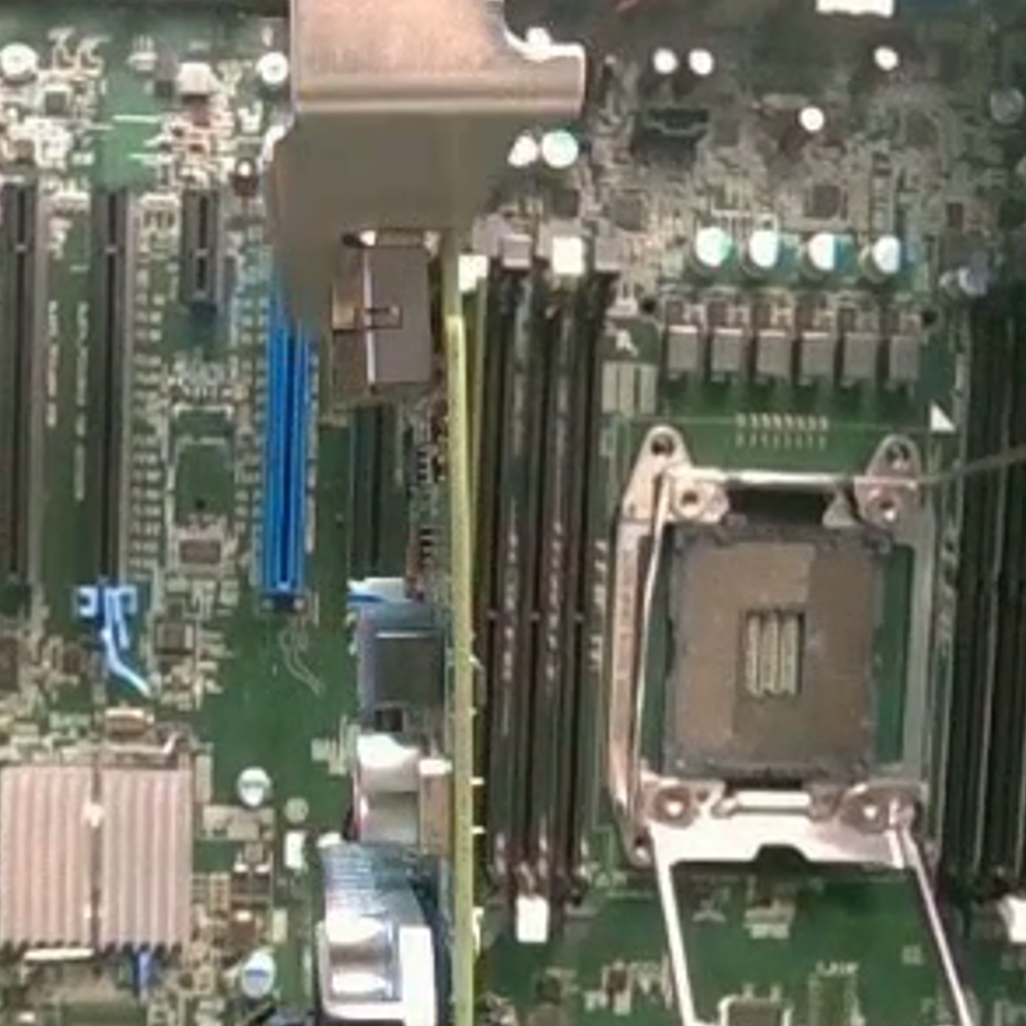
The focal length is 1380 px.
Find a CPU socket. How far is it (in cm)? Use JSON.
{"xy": [758, 621], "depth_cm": 32.5}
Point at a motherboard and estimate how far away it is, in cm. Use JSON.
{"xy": [113, 498], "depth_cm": 31.2}
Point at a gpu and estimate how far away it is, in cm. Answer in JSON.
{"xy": [383, 1003], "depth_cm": 12.3}
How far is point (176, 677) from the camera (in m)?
0.324
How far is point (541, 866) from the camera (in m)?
0.324
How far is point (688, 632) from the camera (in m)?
0.323
